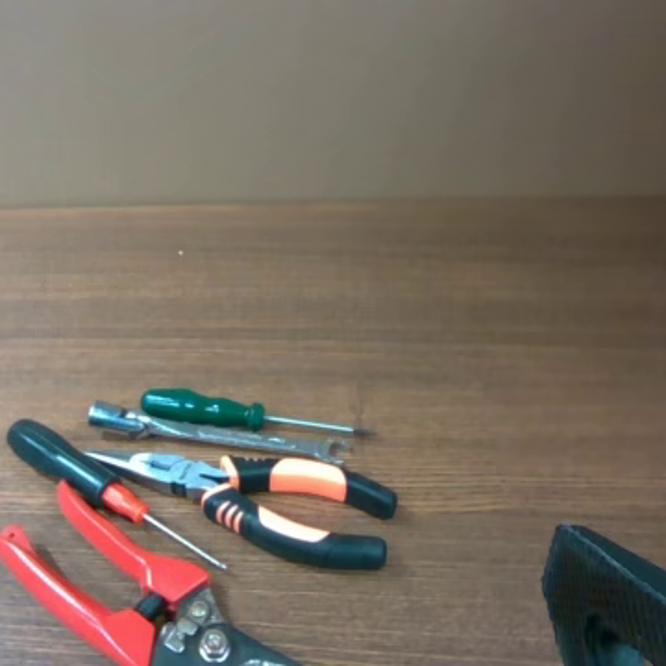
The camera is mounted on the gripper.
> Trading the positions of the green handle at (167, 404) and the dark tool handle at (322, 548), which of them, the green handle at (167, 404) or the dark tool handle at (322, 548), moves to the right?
the green handle
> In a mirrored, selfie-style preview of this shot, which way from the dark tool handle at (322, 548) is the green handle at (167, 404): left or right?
right
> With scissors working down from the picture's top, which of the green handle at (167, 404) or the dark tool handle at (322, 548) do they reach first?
the green handle
